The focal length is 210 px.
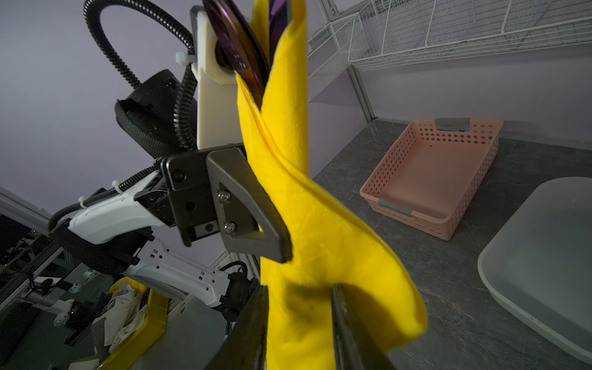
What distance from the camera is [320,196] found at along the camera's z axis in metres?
0.085

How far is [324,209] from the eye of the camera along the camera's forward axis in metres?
0.085

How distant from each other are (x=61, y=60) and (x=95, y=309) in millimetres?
1074

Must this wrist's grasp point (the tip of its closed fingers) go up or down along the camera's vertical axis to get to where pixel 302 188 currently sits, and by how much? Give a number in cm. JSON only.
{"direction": "up", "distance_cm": 4.6}

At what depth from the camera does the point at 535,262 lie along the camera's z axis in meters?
0.349

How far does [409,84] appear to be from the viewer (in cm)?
68.4

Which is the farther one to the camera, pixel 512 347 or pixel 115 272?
pixel 115 272

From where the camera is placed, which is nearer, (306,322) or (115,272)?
(306,322)

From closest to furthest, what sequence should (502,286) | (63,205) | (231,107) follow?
(231,107) < (502,286) < (63,205)

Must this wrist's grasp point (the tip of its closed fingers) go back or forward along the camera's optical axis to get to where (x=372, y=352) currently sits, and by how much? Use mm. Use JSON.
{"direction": "back", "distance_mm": 37}

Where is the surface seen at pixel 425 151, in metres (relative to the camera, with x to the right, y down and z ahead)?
(0.381, -0.074, 0.627)

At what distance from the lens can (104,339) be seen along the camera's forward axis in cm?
62.5

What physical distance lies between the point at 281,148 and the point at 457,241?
1.647 ft

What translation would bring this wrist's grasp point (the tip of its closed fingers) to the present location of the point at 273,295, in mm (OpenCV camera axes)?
(-12, 7, 14)

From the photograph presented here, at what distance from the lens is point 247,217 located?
0.461 ft

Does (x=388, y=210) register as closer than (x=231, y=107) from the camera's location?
No

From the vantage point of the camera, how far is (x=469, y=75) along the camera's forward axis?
532mm

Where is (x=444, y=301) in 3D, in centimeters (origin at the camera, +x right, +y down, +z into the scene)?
(26.7, 21.3, 38.0)

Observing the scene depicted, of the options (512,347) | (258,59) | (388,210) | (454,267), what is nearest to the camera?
(258,59)

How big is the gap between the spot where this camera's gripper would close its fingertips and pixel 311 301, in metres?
0.007

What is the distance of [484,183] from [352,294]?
561 millimetres

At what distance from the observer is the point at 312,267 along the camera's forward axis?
0.298 ft

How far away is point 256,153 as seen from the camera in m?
0.100

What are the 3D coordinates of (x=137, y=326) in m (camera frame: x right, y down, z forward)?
(-0.513, 0.442, 0.657)

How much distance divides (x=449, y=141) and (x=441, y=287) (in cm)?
37.6

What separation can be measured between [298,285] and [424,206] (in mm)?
523

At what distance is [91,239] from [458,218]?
671mm
